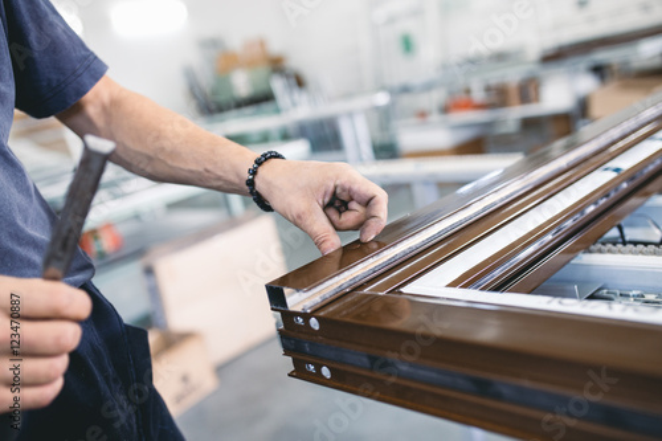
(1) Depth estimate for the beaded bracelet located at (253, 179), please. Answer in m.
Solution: roughly 0.906 m
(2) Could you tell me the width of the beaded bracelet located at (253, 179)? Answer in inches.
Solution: roughly 2.6 in
